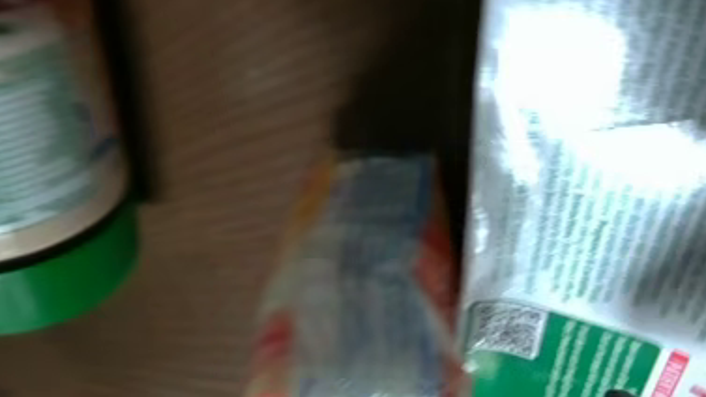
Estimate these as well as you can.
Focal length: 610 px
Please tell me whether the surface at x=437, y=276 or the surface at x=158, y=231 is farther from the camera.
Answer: surface at x=158, y=231
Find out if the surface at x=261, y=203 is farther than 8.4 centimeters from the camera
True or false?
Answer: true
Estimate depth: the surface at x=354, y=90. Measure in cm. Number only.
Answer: 13.2
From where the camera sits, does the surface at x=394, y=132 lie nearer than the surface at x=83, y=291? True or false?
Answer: true
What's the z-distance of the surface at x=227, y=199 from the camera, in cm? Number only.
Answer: 17.2
